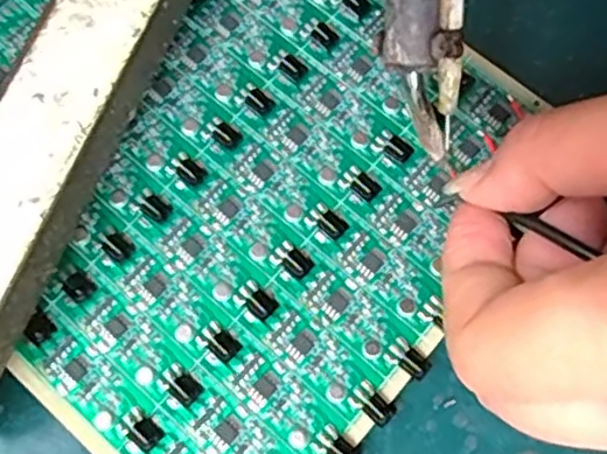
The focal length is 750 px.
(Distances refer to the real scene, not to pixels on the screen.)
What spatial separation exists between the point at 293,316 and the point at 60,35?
92 millimetres

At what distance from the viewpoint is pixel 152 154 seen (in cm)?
20.2

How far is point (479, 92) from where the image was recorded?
202mm

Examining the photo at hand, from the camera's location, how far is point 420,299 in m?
0.189

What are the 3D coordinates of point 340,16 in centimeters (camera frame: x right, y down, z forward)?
(1.1, -6.0, 21.1)

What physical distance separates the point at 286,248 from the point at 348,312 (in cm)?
2.3

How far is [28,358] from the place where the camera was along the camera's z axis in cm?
18.8

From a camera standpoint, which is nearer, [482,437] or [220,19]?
[482,437]

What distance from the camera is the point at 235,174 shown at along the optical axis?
200 mm

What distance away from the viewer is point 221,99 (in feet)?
0.674

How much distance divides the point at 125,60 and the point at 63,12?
22mm

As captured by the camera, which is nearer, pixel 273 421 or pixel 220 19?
pixel 273 421

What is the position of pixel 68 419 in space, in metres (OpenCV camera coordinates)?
(-0.056, 0.045, 0.184)

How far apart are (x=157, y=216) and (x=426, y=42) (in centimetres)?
8.2

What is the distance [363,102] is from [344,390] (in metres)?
0.076

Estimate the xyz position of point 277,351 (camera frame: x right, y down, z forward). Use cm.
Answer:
(-0.6, 3.0, 18.7)

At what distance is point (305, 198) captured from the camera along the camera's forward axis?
0.197m

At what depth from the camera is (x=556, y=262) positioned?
17.3 cm

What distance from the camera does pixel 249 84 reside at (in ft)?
0.676

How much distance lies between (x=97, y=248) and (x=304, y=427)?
6.9cm
